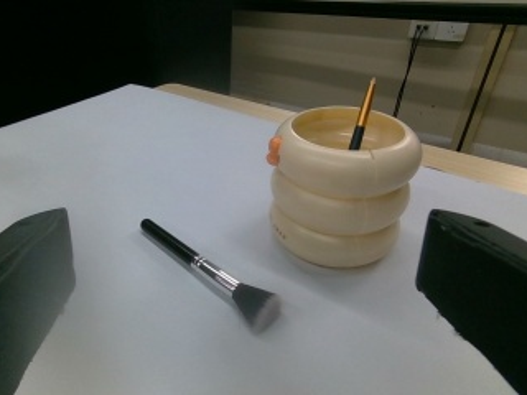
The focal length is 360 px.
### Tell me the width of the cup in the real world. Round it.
9 centimeters

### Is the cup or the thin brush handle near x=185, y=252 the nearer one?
The cup

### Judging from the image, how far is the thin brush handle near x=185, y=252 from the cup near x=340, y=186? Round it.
13 centimeters

